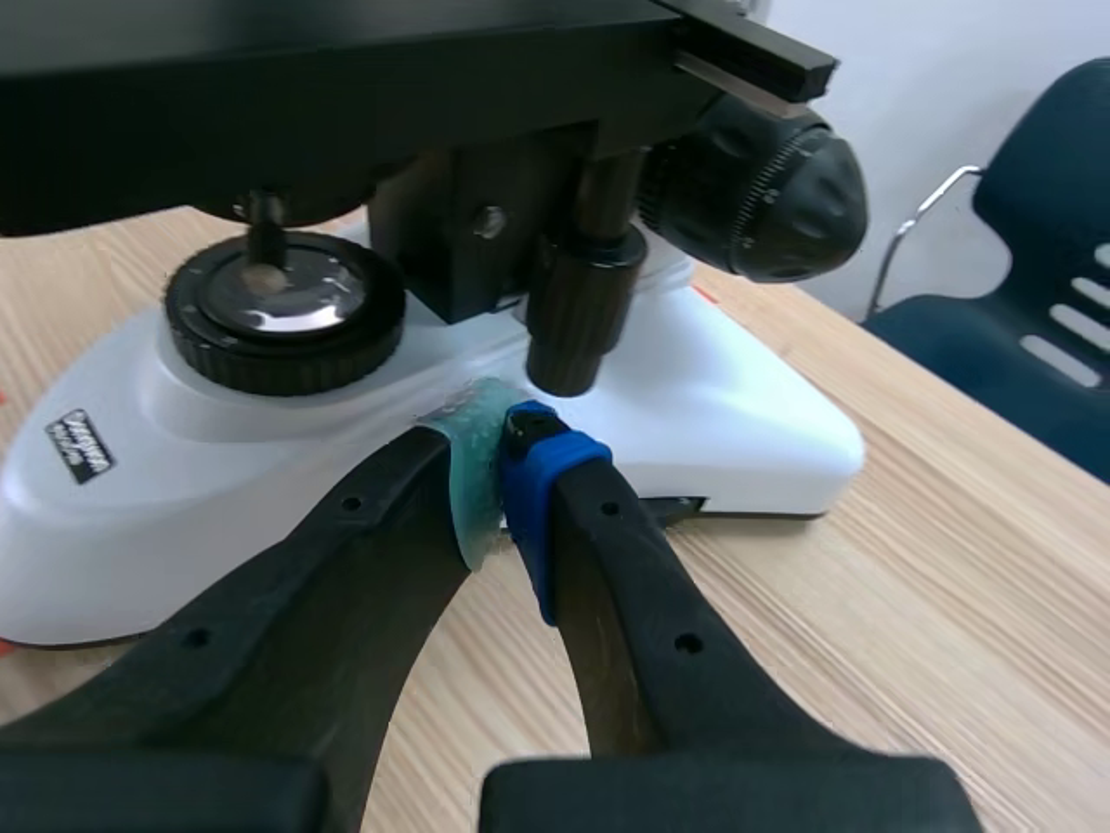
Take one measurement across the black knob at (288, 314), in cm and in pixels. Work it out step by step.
Actual size ≈ 6.2 cm
Endpoints: (165, 314), (403, 314)
Size in the image = 403 - 165 = 238 px
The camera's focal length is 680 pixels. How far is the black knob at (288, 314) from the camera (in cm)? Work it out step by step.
Depth = focal length * actual size / size in the image = 680 * 6.2 / 238 = 17.7 cm
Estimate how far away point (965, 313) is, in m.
1.013
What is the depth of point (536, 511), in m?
0.104
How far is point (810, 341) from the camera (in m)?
0.376
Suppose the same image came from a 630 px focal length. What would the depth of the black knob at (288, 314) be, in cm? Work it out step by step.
Depth = focal length * actual size / size in the image = 630 * 6.2 / 238 = 16.4 cm
